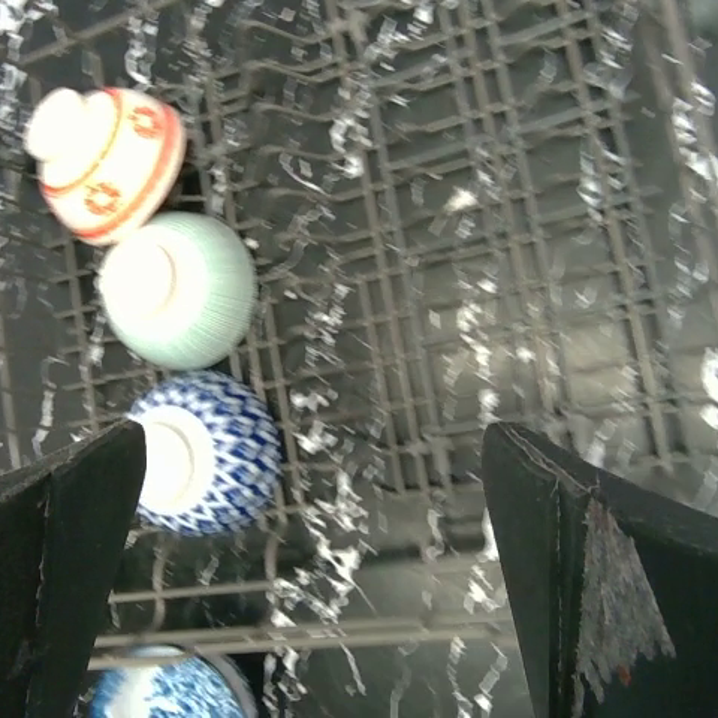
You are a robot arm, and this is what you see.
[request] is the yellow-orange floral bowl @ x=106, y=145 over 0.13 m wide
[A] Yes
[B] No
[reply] [B] No
